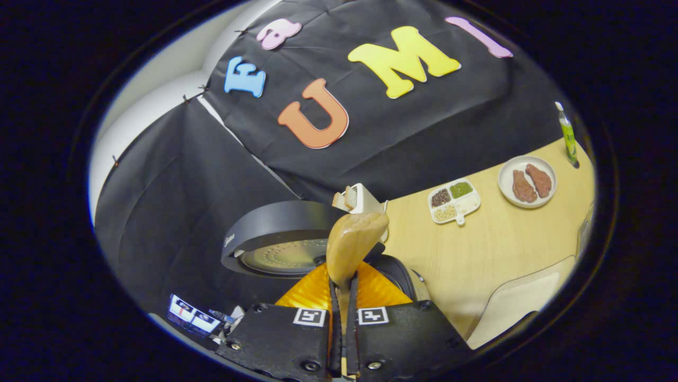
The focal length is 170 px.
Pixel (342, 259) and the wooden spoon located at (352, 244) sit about 1.5 centimeters from each other.
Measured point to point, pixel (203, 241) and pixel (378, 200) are 118.7 centimeters apart.
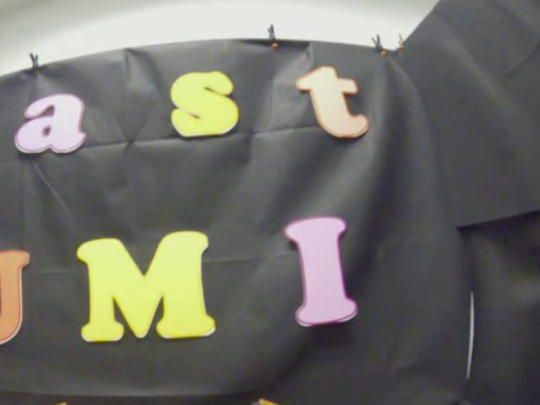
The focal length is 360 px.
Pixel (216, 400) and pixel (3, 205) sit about 87.0 centimeters from each other.
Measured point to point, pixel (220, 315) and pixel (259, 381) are 22.2 centimeters apart.
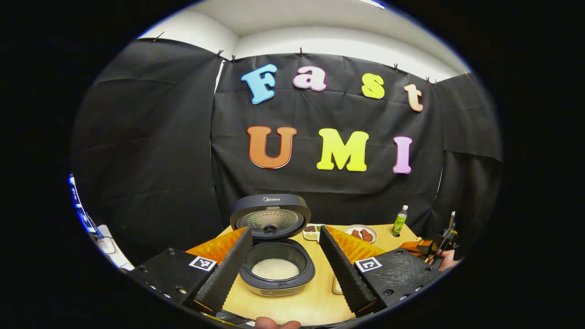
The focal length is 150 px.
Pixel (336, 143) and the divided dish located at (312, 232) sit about 59.6 centimeters from each other.
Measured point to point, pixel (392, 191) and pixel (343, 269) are 96.5 centimeters apart.
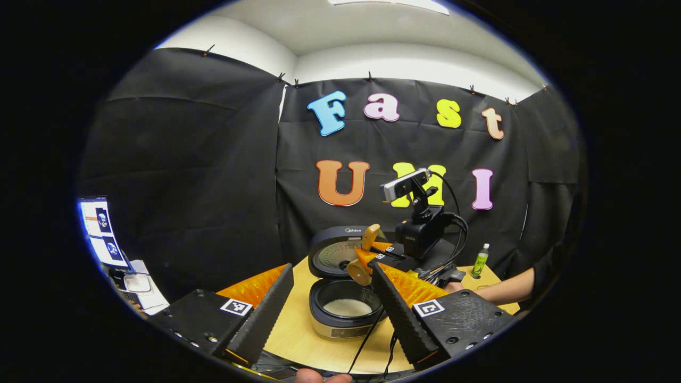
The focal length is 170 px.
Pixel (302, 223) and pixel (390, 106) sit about 98.1 centimeters from each other.
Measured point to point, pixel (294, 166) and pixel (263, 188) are 23.9 centimeters apart.
